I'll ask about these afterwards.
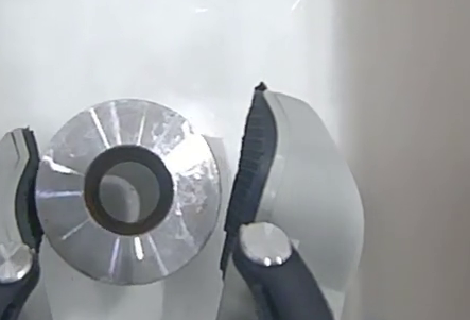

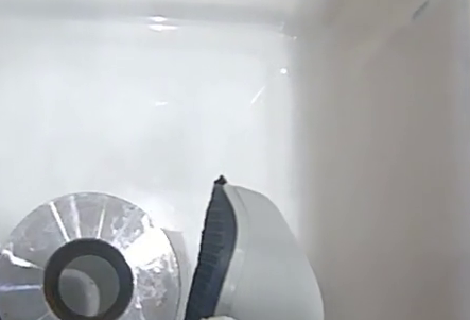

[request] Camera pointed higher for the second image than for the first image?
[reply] yes
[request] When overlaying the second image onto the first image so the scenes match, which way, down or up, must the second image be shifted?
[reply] up
